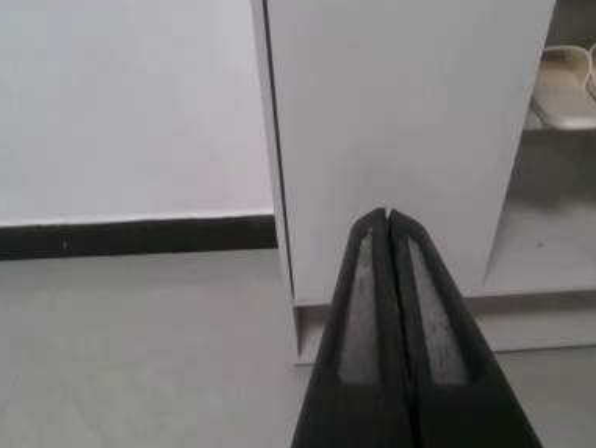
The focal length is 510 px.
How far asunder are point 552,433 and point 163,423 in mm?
462

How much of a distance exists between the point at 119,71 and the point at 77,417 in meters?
0.42

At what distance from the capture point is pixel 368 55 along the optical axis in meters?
0.39

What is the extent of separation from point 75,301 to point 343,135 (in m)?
0.51

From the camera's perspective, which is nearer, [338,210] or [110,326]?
[338,210]

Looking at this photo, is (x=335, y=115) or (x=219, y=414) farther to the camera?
(x=219, y=414)

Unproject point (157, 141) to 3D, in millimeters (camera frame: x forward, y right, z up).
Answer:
(695, -184, 108)

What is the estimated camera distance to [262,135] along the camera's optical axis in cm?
68.7

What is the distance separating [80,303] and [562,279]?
2.097ft

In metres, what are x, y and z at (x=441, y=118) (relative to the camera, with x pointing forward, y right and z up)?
(0.422, 0.121, 0.089)

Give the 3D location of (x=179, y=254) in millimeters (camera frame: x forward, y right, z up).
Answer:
(801, -181, -47)

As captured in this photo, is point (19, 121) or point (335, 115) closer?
point (335, 115)

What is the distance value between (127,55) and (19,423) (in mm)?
453

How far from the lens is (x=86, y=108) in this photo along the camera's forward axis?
0.67 meters

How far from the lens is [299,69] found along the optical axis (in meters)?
0.39

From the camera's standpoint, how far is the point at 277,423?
23.47 inches

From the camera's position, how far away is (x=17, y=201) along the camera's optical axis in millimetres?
749

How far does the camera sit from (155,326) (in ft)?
2.32

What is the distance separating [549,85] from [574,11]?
5.37 inches

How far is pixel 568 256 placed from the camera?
57.4cm

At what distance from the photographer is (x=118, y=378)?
2.144 feet
